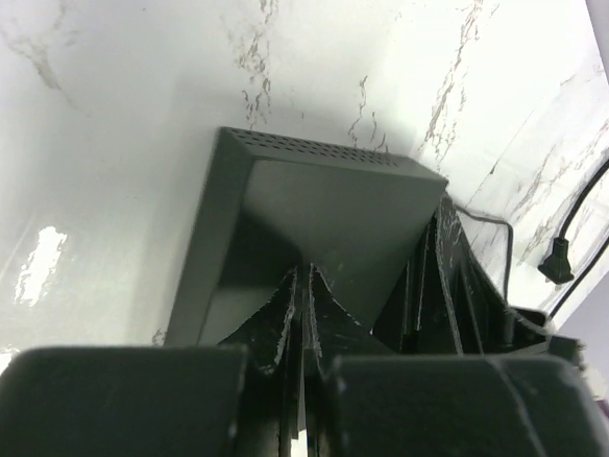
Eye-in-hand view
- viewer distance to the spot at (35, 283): 4.9 inches.
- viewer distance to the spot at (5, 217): 4.3 inches.
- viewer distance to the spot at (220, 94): 4.9 inches.
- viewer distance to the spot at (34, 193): 4.4 inches.
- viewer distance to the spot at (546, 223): 13.7 inches.
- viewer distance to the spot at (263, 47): 4.9 inches.
